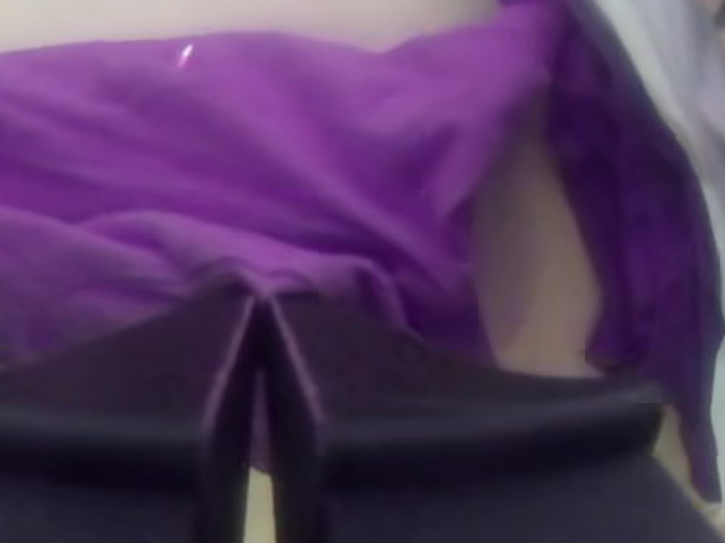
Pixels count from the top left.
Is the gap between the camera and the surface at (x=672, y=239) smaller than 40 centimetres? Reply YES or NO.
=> YES
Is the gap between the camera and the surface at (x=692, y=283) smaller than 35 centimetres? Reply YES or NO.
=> YES
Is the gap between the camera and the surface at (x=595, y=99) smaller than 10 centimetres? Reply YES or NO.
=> NO
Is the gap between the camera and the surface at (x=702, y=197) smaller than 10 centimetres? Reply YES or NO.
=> NO
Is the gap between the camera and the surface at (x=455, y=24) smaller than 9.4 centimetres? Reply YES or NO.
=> NO
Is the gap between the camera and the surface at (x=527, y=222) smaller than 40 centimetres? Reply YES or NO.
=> YES
